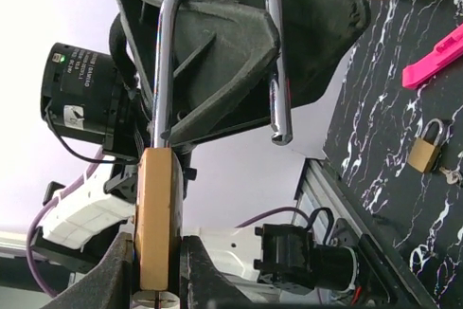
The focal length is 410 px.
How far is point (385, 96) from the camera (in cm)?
56.6
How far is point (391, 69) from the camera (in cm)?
56.1
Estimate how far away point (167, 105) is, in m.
0.155
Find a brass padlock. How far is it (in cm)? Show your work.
Pixel: (425, 151)
Edge pixels: (418, 170), (439, 119)
Apparent size = √((439 - 418)² + (170 - 119)²) = 55 px
True size ≈ 5.9 cm
Distance = focal length · true size / apparent size = 410 · 5.9 / 55 = 44.0 cm
